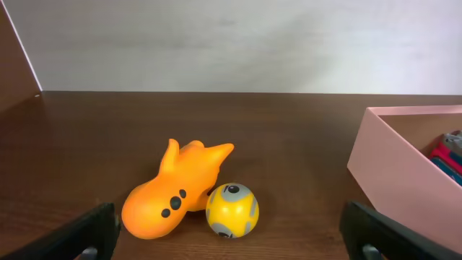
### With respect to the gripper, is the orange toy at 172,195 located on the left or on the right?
left

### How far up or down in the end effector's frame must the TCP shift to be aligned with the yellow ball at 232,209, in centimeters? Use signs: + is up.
-10.2

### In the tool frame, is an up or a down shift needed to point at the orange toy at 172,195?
down

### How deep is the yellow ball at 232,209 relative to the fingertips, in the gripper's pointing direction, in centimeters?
10.5

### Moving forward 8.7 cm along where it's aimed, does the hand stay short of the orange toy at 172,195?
Yes

